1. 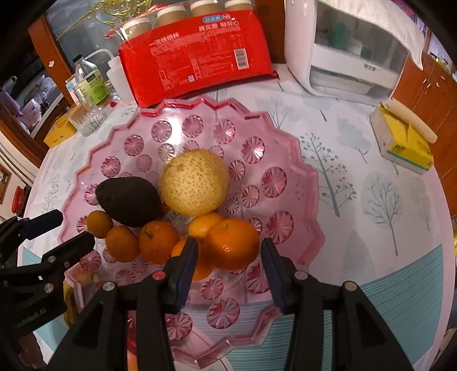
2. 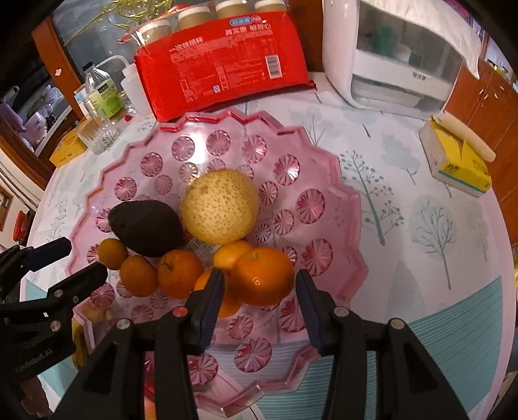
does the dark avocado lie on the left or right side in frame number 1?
left
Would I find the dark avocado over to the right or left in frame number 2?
left
